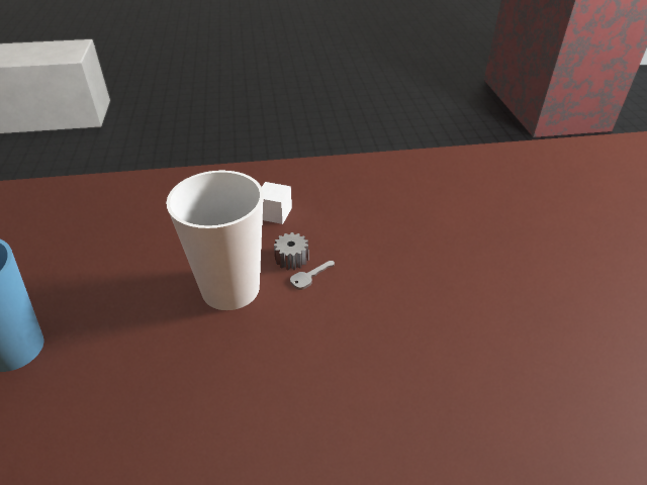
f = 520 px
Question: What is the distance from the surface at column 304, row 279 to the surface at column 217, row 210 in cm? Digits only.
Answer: 11.0

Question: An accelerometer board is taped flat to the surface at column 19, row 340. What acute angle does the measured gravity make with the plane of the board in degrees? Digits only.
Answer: 6

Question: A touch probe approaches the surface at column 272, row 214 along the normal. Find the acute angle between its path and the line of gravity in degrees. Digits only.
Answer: 90

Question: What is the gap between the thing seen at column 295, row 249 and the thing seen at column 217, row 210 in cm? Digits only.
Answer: 2.5

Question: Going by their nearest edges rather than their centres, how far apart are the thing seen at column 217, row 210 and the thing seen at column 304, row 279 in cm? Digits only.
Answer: 3.1

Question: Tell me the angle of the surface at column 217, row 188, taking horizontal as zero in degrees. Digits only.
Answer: 84

